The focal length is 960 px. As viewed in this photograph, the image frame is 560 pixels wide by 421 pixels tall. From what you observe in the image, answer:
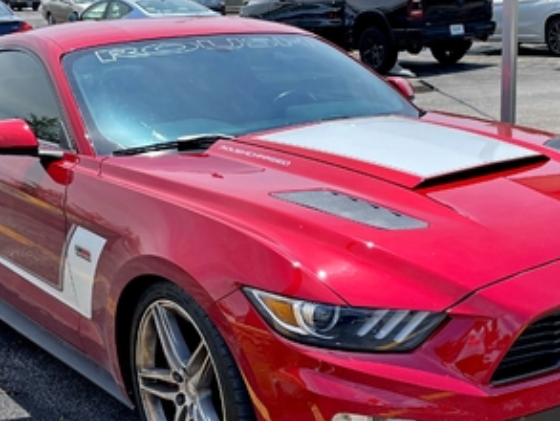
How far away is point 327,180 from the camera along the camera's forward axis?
330 cm

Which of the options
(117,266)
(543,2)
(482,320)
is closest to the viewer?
(482,320)

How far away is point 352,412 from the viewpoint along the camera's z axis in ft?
8.66

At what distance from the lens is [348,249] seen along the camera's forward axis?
2790 mm

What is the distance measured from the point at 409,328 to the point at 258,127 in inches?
63.3

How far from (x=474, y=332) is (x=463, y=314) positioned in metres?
0.06

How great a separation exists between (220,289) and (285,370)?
349 mm

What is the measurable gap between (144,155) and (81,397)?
3.90ft

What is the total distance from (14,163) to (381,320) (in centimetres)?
219

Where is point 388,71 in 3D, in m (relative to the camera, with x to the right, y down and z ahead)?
(1.91, -2.42, 16.74)

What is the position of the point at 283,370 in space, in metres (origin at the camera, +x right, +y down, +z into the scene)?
(0.01, 0.45, 2.72)

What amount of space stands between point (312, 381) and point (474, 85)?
13.2 meters

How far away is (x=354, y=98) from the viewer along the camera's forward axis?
4.41m

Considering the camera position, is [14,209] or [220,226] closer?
[220,226]

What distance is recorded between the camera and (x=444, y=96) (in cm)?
1392

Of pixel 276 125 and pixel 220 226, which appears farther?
pixel 276 125

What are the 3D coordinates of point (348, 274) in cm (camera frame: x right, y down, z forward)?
(20, 18, 272)

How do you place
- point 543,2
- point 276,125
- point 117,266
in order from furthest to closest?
point 543,2 > point 276,125 > point 117,266

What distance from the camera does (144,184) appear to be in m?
3.46

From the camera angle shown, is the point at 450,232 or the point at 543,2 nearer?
the point at 450,232

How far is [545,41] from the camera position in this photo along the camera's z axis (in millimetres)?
18830

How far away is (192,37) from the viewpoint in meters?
4.47

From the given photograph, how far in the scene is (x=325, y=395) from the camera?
2653mm
